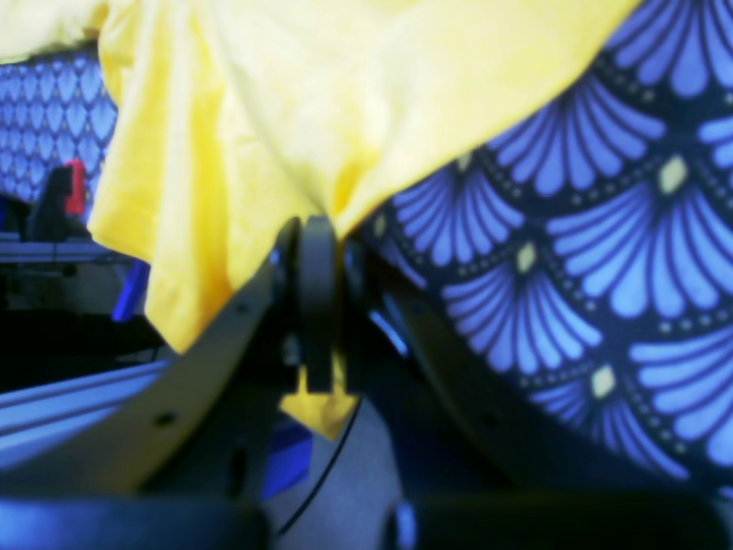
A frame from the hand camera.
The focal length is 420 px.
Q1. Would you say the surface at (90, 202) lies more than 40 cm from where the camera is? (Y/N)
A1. N

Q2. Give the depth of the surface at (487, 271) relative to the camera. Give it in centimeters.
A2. That's 9.9 cm.

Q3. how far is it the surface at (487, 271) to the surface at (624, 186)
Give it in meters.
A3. I'd say 0.031 m.

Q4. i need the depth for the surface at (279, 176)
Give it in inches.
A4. Around 5.1 in.

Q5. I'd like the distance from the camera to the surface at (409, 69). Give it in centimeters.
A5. Approximately 10.7 cm.

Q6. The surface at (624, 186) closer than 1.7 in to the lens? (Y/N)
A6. N

